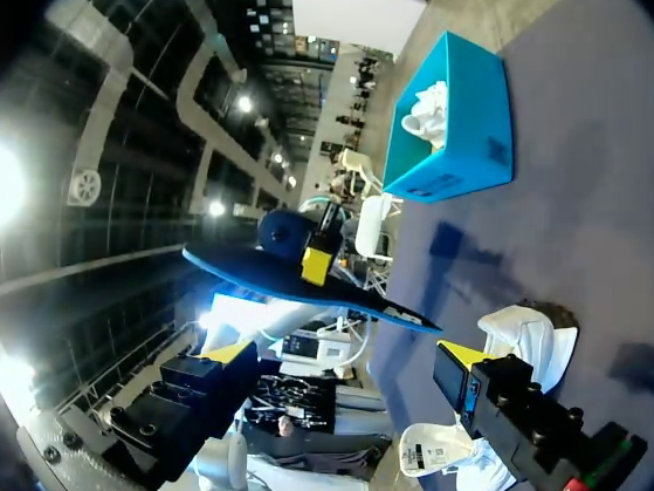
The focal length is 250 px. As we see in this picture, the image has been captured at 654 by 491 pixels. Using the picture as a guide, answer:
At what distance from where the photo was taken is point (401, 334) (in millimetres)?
685

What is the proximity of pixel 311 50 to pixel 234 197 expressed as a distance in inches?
184.76

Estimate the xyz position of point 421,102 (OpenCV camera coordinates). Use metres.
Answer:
(0.217, -0.344, 0.484)

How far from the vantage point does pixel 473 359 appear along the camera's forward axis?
0.246ft

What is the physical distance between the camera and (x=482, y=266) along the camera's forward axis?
37.6 centimetres

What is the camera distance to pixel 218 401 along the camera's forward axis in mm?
68

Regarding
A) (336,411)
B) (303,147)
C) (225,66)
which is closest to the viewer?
(336,411)

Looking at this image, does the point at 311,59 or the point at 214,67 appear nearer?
the point at 214,67

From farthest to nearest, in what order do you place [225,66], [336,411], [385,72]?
[385,72] > [225,66] > [336,411]

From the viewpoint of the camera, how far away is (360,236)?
5.597 feet

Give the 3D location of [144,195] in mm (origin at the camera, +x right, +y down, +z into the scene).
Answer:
(-3549, -997, 3734)

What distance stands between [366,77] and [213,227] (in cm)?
587.0

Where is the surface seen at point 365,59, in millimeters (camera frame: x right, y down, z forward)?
(948, -5255, 5418)

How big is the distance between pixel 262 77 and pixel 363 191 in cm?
597.9

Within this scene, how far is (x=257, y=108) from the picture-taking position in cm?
647.0

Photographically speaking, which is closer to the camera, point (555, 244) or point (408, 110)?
point (555, 244)

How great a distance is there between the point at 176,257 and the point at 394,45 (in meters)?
7.132

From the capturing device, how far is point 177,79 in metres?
3.455

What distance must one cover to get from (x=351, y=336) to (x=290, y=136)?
5.772m

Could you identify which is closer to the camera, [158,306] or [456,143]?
[456,143]

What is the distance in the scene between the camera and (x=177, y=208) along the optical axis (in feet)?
15.610

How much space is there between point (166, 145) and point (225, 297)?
4.072 metres

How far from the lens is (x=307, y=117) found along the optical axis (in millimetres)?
6725
